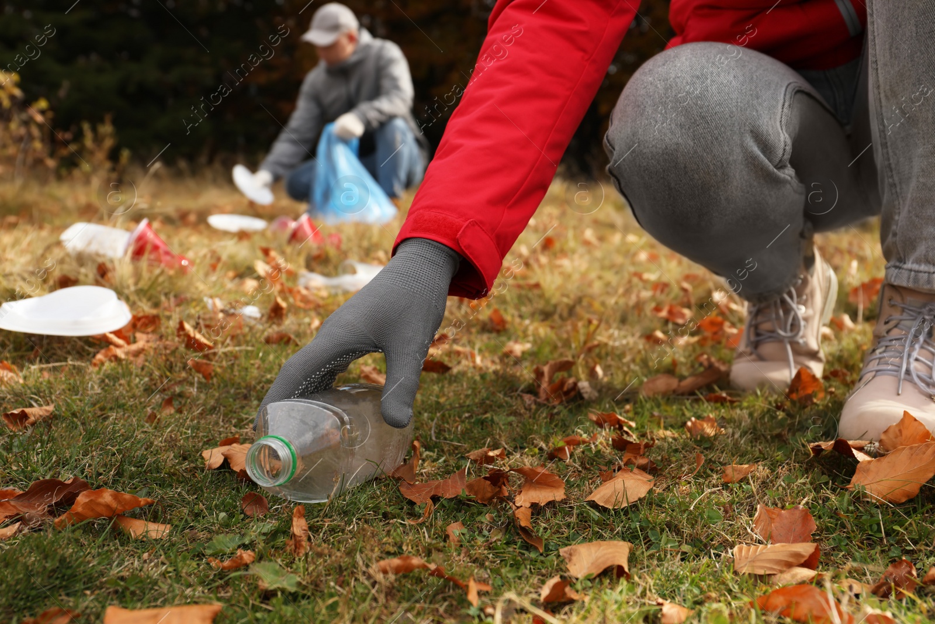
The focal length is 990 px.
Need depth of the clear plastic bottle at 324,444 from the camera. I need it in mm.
939mm

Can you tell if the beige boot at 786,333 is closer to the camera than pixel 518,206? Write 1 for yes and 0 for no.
0

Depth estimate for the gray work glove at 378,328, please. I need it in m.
0.916m

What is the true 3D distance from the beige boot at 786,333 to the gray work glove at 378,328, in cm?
56.4cm

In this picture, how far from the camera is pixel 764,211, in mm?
1082mm

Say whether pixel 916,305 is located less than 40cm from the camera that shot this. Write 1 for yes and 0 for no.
0

